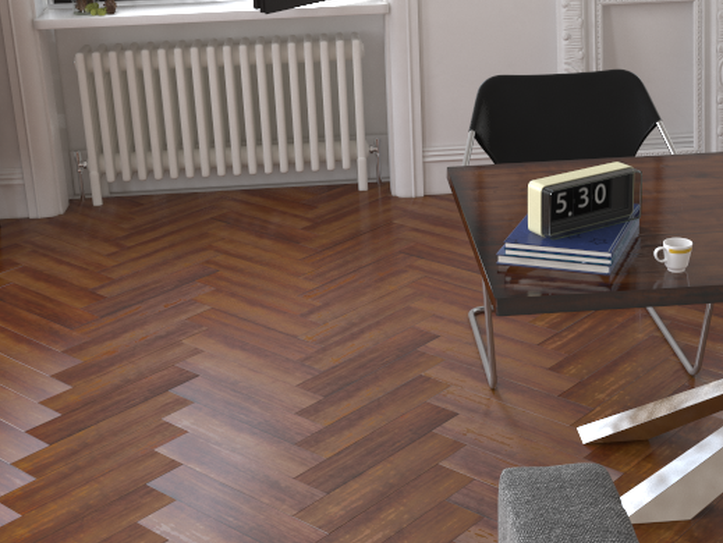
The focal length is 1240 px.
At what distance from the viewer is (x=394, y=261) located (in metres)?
4.99

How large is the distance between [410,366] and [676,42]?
2380 millimetres

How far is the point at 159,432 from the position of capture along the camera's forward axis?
375 centimetres

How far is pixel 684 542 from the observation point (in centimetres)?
307

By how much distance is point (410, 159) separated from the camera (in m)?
5.68

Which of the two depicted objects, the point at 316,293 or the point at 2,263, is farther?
the point at 2,263

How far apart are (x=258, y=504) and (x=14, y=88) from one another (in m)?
2.87

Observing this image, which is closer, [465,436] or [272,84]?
[465,436]

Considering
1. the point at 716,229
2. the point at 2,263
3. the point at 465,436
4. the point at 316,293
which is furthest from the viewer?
the point at 2,263

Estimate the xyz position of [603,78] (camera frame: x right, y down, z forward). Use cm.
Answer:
(82, -65, 414)

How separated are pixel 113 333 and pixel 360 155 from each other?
1.79 meters

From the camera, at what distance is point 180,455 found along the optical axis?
11.8ft

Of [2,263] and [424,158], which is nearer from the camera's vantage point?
[2,263]

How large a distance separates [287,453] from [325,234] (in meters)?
1.86

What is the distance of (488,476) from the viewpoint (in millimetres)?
3409

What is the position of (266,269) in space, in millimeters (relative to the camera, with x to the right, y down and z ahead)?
(-378, -10, 4966)

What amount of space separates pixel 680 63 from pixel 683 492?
9.61ft

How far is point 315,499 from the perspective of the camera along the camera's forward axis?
335cm

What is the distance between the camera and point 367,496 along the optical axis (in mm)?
3352

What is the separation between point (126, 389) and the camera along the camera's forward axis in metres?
4.03

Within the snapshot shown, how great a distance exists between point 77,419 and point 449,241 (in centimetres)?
190

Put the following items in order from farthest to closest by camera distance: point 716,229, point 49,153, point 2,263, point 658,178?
point 49,153 > point 2,263 > point 658,178 > point 716,229

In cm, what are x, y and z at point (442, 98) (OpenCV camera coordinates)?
(37, -79, 561)
